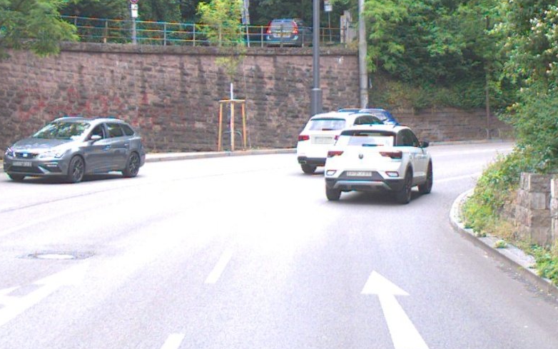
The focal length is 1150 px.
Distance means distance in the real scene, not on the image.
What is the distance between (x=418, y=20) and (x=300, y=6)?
11114 millimetres

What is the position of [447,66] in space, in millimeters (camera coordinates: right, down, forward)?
(8041, -4949, 54714)

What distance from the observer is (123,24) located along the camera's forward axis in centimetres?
5271

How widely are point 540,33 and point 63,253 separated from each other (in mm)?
8983

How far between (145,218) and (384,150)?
5.92 meters

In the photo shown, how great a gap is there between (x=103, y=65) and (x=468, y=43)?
73.8 ft

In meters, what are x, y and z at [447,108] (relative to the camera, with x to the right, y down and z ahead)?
(7.82, -2.93, 53.16)

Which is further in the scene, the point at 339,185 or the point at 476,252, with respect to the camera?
the point at 339,185

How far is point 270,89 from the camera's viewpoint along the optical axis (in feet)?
155

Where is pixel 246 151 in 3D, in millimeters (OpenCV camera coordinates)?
(-1128, -760, 40397)

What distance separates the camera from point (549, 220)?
15621mm

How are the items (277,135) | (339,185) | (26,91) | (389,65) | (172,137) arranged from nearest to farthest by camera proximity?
(339,185) → (26,91) → (172,137) → (277,135) → (389,65)

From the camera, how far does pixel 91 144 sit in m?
27.7

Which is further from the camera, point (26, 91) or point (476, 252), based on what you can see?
point (26, 91)

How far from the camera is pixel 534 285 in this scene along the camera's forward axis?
40.6 ft

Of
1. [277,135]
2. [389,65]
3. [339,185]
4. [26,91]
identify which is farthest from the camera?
[389,65]

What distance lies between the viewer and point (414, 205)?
2369 centimetres

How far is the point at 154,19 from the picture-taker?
57.0 meters

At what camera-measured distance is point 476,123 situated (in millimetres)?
53915

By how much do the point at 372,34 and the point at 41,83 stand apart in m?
18.5

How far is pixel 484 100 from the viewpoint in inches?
2131

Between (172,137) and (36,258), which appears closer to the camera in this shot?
(36,258)

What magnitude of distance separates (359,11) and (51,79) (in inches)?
794
